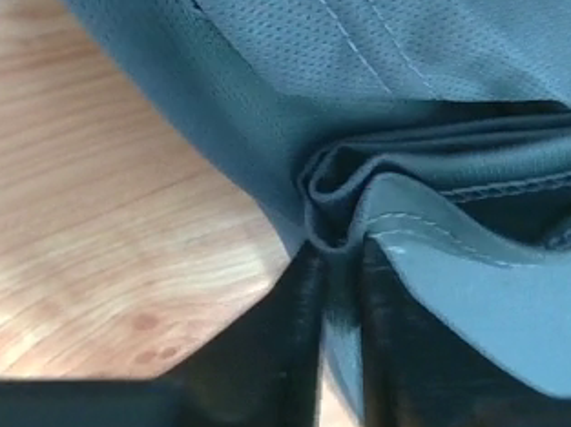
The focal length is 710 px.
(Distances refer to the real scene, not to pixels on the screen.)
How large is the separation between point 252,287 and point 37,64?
68 mm

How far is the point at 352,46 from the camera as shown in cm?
10.8

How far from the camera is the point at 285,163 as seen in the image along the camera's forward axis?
5.35 inches

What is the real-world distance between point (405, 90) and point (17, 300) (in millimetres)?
91

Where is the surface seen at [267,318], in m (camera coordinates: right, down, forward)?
(-0.002, 0.015, 0.101)

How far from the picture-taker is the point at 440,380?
0.259 feet

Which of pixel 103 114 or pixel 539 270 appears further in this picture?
pixel 539 270

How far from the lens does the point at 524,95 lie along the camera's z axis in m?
0.119

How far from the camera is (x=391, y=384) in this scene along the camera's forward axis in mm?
78

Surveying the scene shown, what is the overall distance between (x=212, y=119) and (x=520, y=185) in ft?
0.203

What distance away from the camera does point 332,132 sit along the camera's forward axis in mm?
134

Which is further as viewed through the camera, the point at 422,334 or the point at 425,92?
the point at 425,92

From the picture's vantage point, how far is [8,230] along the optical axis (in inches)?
5.61

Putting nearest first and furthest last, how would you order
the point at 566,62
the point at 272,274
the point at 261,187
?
the point at 566,62, the point at 261,187, the point at 272,274

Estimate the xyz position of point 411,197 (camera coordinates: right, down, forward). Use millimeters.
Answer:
(24, -3, 135)

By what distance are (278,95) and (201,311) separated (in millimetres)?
61

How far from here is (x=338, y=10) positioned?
0.339 feet

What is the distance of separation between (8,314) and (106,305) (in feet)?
0.064

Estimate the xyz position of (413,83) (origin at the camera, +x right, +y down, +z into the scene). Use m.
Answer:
(0.021, -0.021, 0.114)

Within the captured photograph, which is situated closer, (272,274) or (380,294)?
(380,294)

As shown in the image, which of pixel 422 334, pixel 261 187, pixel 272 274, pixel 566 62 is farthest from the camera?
pixel 272 274

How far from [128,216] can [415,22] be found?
2.81 inches

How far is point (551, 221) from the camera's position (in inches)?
5.86
